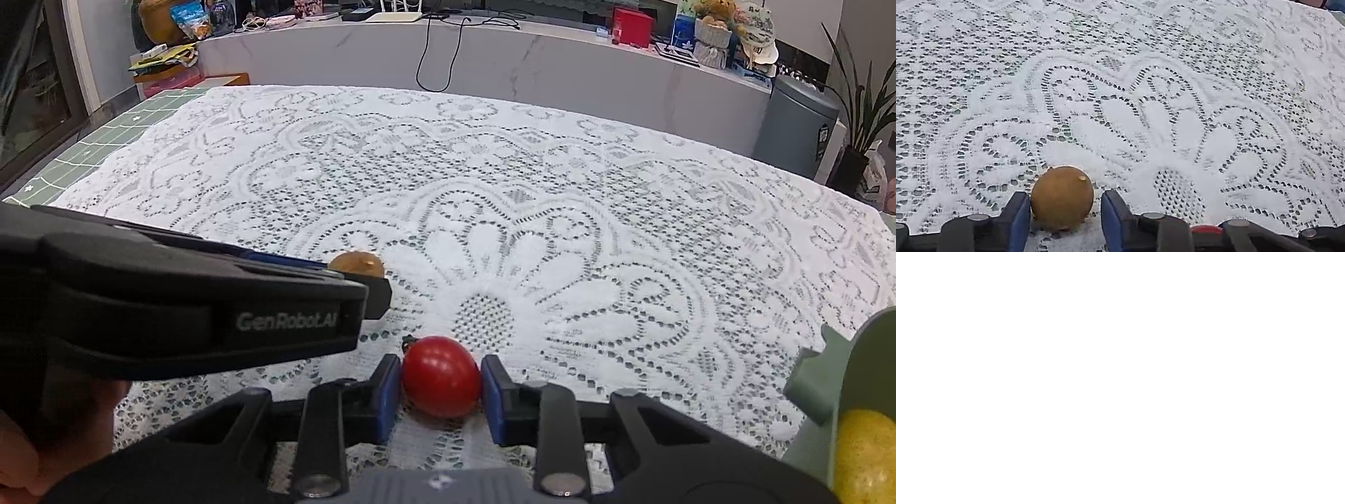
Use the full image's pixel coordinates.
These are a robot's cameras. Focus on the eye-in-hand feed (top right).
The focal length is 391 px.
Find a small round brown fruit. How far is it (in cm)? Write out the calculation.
Location: (1061, 201)
Edge pixels: (1059, 166), (1066, 231)
Size in the image = √((1066 − 1059)² + (231 − 166)²) = 65 px
Real size ≈ 2.8 cm
Distance = focal length × real size ÷ size in the image = 391 × 2.8 ÷ 65 = 16.8 cm
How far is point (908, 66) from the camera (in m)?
0.231
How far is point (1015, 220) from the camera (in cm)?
11.9
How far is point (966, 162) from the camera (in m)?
0.186
